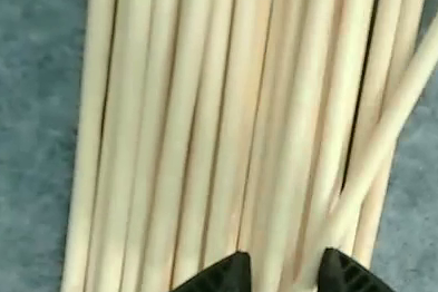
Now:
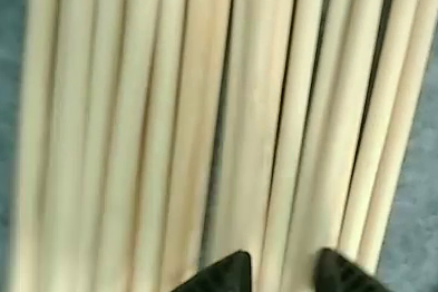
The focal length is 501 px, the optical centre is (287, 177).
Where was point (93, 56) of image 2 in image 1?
out of view
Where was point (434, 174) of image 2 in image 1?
out of view
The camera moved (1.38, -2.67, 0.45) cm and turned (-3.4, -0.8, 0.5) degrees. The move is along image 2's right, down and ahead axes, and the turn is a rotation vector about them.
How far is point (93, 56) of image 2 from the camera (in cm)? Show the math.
Same point in image 1: out of view, so can't triangulate
Depth ≈ 11.6 cm
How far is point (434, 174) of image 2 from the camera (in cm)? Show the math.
Same point in image 1: out of view, so can't triangulate
Depth ≈ 13.1 cm
